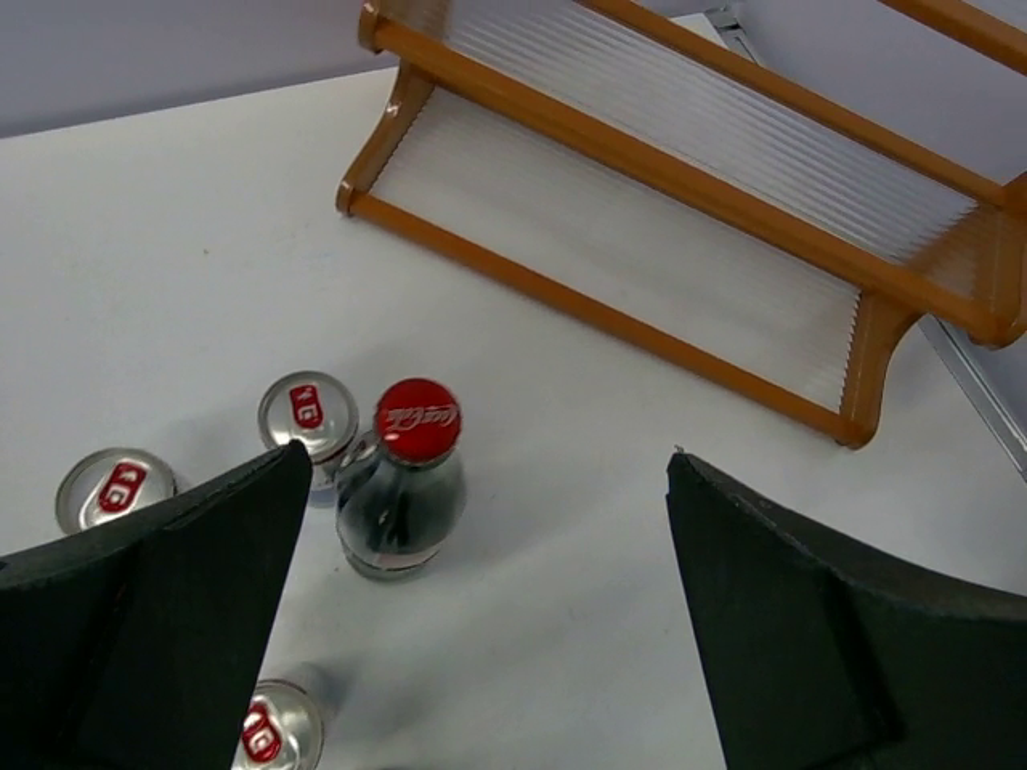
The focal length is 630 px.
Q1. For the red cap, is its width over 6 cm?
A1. No.

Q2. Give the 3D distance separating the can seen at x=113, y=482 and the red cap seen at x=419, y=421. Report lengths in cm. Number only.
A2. 20.2

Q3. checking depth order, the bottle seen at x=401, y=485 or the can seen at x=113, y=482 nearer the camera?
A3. bottle

